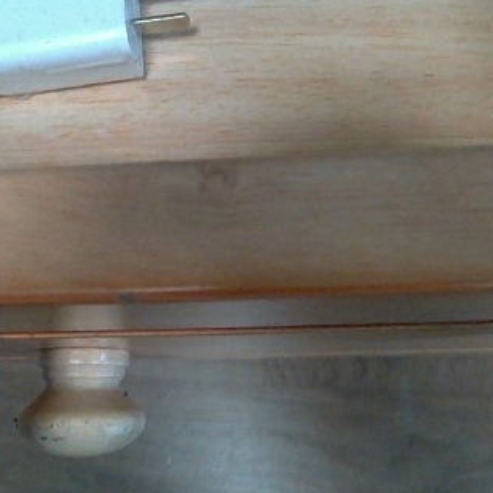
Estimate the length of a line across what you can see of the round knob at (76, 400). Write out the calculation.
Real size ≈ 1.6 cm
Edge pixels: (29, 403), (130, 398)
Apparent size = sqrt((130 - 29)^2 + (403 - 398)^2) = 101 px
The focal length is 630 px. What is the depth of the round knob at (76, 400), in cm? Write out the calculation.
Depth = focal length * real size / apparent size = 630 * 1.6 / 101 = 10.0 cm
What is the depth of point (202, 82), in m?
0.16
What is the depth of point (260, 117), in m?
0.16
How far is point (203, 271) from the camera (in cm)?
7.6
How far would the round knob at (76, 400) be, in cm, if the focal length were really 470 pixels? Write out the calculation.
Depth = focal length * real size / apparent size = 470 * 1.6 / 101 = 7.4 cm
